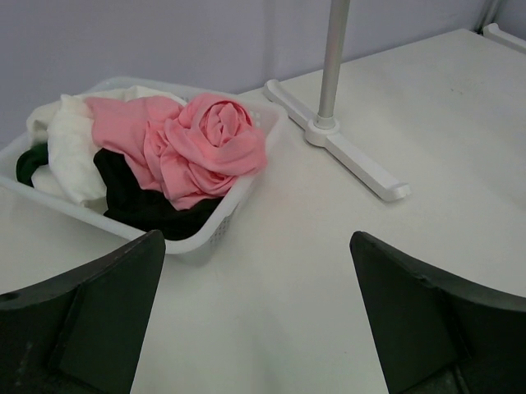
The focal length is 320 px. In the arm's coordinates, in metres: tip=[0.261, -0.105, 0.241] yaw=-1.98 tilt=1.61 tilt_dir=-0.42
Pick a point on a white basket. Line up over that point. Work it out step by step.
White basket: at (269, 116)
Going straight down, the gripper lands at: (283, 374)
Gap right in the picture ≈ -0.005 m
Gap up in the picture ≈ 0.303 m
Picture right, in the arm's axes = (cos(yaw), sin(yaw)) = (cos(-1.98), sin(-1.98)) = (-0.398, -0.917)
Picture up, in the arm's axes = (-sin(yaw), cos(yaw)) = (0.917, -0.398)
Move = gap right * picture right + gap up * picture up = -0.005 * (-0.398, -0.917) + 0.303 * (0.917, -0.398) = (0.280, -0.116) m
Target = tip + move = (0.261, -0.105) + (0.280, -0.116) = (0.541, -0.221) m
Length of the move = sqrt(0.280^2 + (-0.116)^2) = 0.303 m
Lined up already (within 0.02 m)? 0.303 >= 0.02, so no
